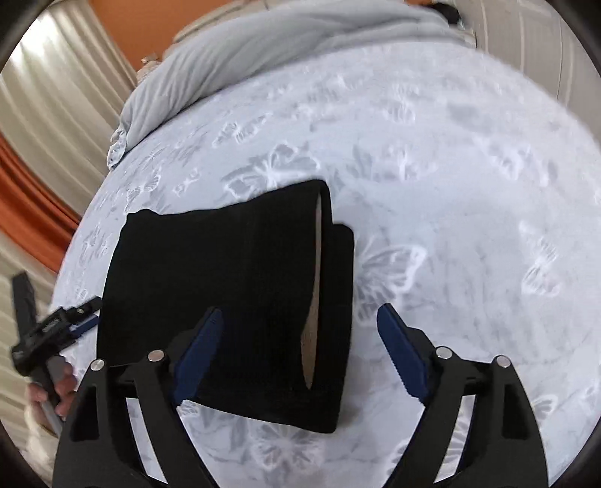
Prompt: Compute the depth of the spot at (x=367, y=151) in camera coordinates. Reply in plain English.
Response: The scene depth at the spot at (x=367, y=151) is 27.1 cm.

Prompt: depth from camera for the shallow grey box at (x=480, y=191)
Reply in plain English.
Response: There isn't a shallow grey box in this view.

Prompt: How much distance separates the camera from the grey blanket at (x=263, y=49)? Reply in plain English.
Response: The grey blanket at (x=263, y=49) is at a depth of 63.3 cm.

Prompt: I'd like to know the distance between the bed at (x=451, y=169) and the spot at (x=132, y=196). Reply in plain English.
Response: The straight-line distance between the bed at (x=451, y=169) and the spot at (x=132, y=196) is 70.4 cm.

